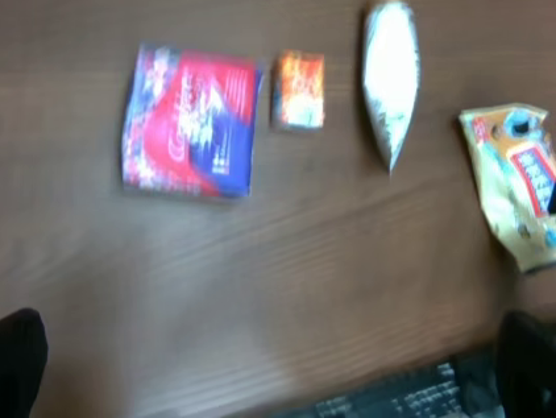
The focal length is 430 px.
To keep a tool well away from the yellow wipes pack, on which side of the white Pantene sachet at [390, 48] should it wait, right or left in the image?
left
Which side of the image centre is crowded by the white Pantene sachet at [390, 48], right or left?
right
If this photo were flipped top-to-bottom, which side of the yellow wipes pack would the small orange tissue packet at [301, 74] be on: left or right?
left
Suppose the image is a map with north at the bottom. Is the yellow wipes pack north of the small orange tissue packet at [301, 74]?
yes
